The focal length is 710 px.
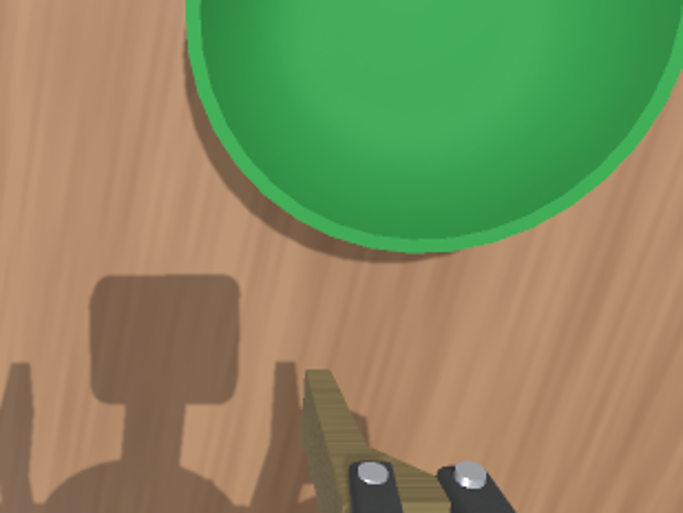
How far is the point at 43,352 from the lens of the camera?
0.182 metres

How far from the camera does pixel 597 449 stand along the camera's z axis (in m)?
0.205

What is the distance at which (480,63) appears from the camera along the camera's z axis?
0.169 metres

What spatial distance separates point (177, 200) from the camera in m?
0.174

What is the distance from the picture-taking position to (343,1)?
161mm

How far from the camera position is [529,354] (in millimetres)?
195

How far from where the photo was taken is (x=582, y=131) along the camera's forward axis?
0.162 meters
